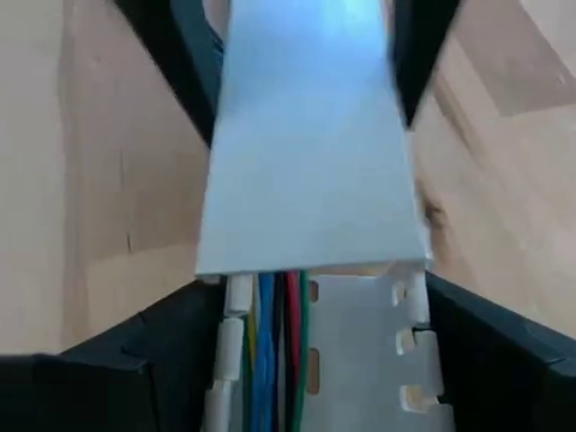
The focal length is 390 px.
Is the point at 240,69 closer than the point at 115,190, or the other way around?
the point at 240,69

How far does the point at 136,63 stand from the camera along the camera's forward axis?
0.18m

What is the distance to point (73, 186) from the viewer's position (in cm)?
15.2

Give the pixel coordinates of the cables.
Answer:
(270, 349)

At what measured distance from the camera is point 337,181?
9.7 cm

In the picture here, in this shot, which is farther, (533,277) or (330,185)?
(533,277)

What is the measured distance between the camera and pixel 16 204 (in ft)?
0.49

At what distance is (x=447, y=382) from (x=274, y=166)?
6.4cm

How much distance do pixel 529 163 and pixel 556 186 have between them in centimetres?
1.4

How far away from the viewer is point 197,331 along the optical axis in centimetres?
7.2

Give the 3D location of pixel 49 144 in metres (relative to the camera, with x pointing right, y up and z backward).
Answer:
(-0.100, 0.030, -0.160)

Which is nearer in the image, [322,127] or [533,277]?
[322,127]

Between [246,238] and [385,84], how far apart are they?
0.196ft

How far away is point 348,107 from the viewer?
0.11 meters

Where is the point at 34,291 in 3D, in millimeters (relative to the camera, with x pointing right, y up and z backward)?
(-90, -27, -135)

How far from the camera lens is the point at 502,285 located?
140 mm

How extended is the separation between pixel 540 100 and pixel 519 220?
65mm

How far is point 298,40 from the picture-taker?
0.12 meters
